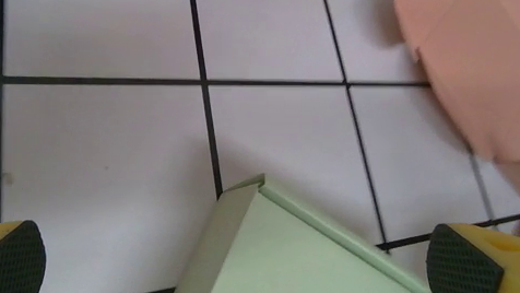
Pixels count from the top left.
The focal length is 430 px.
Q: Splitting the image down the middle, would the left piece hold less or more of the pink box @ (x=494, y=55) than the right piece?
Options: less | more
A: less
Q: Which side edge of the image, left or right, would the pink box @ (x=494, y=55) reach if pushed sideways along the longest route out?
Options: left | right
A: left
